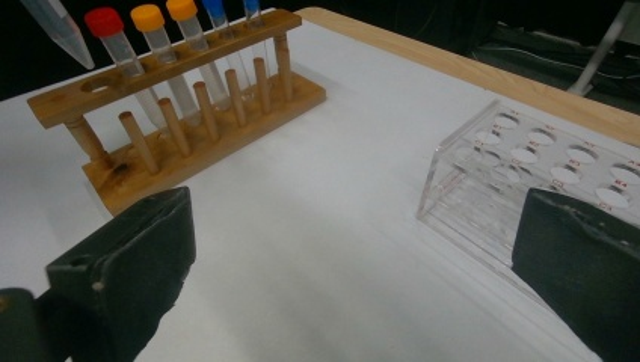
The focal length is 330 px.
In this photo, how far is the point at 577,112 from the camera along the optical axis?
14.79 inches

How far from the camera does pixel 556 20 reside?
1.74 meters

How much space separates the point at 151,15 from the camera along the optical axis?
239 millimetres

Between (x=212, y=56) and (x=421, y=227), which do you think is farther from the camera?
(x=212, y=56)

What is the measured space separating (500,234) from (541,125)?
79 millimetres

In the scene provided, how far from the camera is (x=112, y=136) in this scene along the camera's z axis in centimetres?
34.5

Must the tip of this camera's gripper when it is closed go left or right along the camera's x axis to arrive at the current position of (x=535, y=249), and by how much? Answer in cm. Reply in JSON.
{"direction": "right", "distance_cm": 4.3}

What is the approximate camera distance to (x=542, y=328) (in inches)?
7.78

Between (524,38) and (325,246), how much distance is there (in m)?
2.10

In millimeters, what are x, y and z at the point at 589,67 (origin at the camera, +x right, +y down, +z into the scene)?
(1100, -463, 1327)

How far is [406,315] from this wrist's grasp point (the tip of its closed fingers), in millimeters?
130

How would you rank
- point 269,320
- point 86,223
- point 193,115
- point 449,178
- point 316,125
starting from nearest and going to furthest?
point 269,320, point 449,178, point 86,223, point 193,115, point 316,125

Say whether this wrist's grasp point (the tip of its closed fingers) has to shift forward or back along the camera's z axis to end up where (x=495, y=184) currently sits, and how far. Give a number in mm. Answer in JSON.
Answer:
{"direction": "forward", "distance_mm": 77}

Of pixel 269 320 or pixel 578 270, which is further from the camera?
pixel 269 320

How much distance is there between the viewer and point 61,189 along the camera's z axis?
292 millimetres

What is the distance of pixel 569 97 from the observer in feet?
1.31

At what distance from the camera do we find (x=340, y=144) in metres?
0.32

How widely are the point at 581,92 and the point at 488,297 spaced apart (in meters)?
1.61

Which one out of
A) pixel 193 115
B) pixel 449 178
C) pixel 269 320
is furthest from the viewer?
pixel 193 115

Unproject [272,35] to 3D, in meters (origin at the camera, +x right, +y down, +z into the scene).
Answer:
(-0.045, -0.140, 0.316)

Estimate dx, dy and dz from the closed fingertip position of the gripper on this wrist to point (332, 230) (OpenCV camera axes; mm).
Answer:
(1, 31, 140)

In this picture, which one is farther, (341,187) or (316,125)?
(316,125)

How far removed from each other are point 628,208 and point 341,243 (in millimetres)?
166

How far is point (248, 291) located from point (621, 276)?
198 millimetres

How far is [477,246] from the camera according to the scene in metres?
0.23

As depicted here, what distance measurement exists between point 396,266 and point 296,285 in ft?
0.23

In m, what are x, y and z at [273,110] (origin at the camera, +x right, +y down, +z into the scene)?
(-0.047, -0.072, 0.337)
